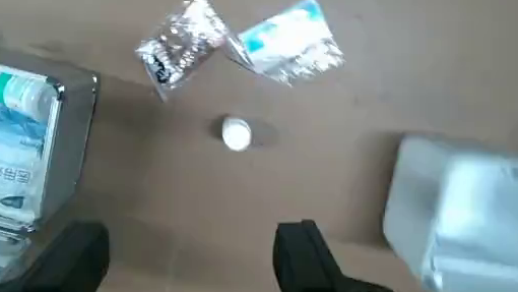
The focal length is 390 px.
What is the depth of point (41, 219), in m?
0.400
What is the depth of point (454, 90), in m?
0.477
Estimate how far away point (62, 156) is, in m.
0.418
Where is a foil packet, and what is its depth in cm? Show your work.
Position in the image: (192, 32)
Opposite edges: (149, 74), (215, 12)
Apparent size = √((215 - 149)² + (74 - 12)²) = 91 px
True size ≈ 10.9 cm
Distance = focal length · true size / apparent size = 390 · 10.9 / 91 = 46.7 cm
